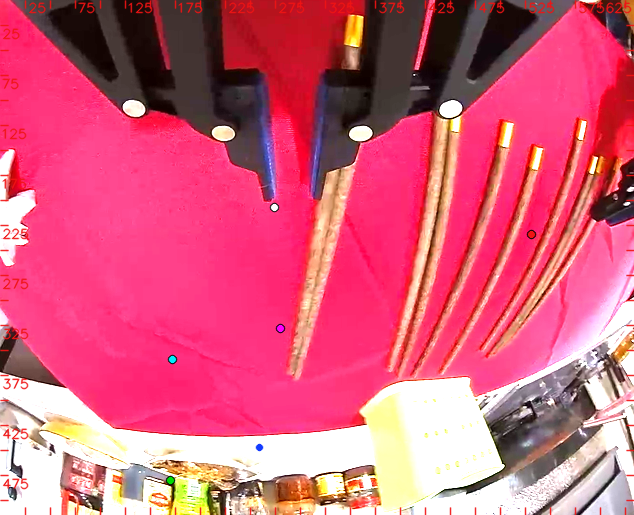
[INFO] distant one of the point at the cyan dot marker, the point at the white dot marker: the point at the cyan dot marker
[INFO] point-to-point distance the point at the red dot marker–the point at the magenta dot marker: 20.9 centimetres
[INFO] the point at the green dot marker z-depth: 50.9 centimetres
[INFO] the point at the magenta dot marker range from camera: 20.3 centimetres
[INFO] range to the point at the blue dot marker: 38.7 centimetres
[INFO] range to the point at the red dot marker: 18.8 centimetres
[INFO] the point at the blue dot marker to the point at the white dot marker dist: 40.9 centimetres
